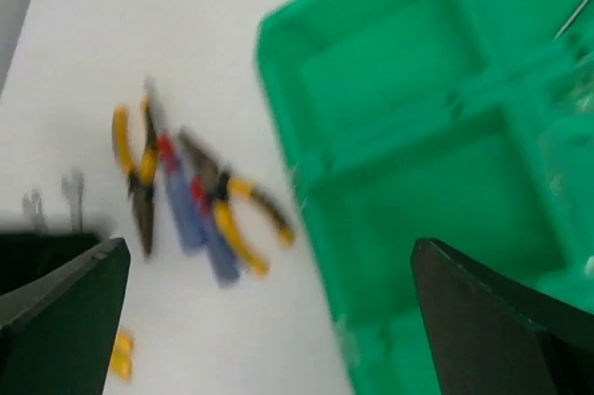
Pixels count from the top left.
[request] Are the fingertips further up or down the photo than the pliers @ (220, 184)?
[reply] The fingertips are further down in the photo.
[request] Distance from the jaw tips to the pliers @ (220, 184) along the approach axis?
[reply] About 22 centimeters along the axis.
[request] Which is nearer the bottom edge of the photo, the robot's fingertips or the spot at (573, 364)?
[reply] The spot at (573, 364) is closer to the bottom edge than the robot's fingertips.
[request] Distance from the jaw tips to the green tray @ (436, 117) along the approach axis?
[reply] About 15 centimeters along the axis.
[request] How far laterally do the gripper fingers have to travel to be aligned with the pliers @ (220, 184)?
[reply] It's 5 centimeters left.
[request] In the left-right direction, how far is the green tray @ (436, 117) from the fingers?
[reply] It's 10 centimeters right.
